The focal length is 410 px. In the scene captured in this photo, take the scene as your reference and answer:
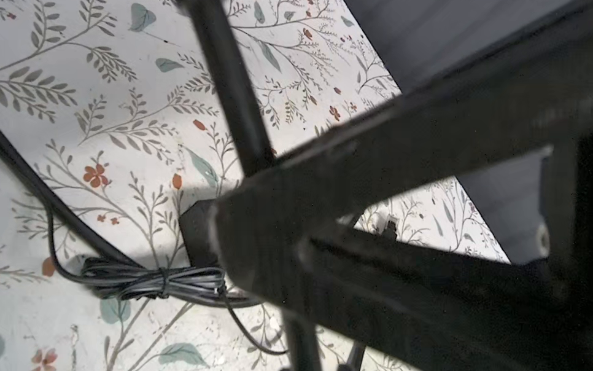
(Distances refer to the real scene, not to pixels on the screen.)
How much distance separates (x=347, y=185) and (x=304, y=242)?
1.2cm

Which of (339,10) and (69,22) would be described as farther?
(339,10)

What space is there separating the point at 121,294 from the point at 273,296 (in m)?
0.158

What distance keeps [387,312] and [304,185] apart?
0.022 metres

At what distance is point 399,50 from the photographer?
0.631m

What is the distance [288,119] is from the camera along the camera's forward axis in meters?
0.373

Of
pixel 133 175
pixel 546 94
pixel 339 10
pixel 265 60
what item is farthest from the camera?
pixel 339 10

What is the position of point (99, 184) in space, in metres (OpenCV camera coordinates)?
(-0.105, -0.001, 0.227)

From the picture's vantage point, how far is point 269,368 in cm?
25.0

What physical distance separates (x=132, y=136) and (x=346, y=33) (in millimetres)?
388

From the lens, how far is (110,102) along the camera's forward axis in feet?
0.829

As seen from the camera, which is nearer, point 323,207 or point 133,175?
point 323,207

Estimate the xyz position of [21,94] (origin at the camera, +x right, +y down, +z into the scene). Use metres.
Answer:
(-0.142, -0.045, 0.218)

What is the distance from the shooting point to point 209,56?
0.215 feet

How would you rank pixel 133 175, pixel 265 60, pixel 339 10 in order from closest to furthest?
pixel 133 175 → pixel 265 60 → pixel 339 10

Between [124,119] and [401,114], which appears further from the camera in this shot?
[124,119]

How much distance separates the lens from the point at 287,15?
462 millimetres

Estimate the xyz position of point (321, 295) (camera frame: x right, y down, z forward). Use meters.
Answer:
(0.004, 0.015, 0.065)

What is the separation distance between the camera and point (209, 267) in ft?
0.721

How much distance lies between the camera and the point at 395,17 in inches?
24.34

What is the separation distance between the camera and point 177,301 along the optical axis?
229 millimetres

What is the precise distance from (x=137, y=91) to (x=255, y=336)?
16.2cm
